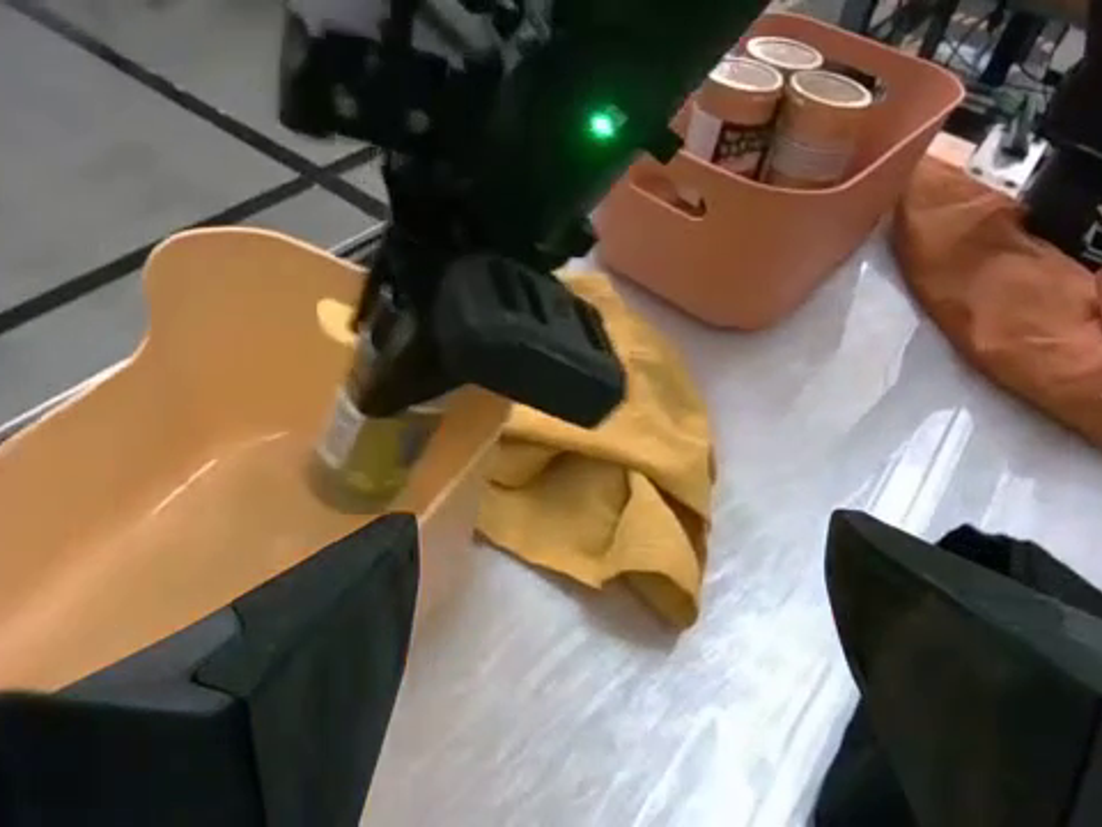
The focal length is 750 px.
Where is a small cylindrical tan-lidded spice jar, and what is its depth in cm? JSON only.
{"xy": [823, 111], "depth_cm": 51.2}
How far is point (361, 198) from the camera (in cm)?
208.0
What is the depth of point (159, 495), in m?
0.37
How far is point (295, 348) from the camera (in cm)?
36.1
